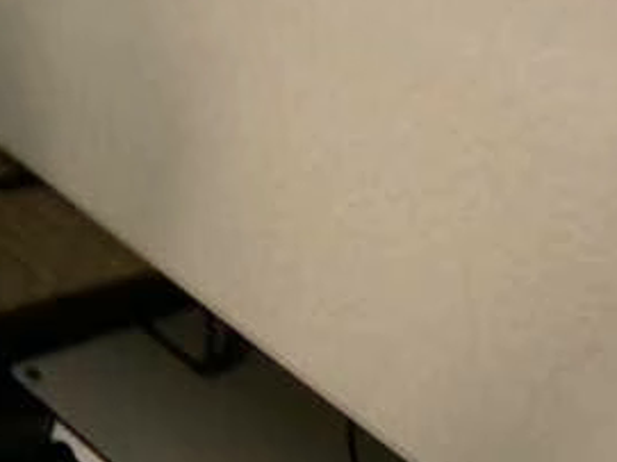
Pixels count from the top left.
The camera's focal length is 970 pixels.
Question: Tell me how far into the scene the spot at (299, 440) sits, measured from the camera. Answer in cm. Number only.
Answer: 54.4

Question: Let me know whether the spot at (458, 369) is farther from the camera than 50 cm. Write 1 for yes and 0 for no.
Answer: 0

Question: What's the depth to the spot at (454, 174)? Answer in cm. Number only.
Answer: 30.2

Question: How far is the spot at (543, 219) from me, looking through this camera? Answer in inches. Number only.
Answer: 11.4

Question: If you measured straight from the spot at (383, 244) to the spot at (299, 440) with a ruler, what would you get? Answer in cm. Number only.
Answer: 25.5

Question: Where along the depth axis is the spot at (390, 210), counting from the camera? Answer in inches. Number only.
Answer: 12.4

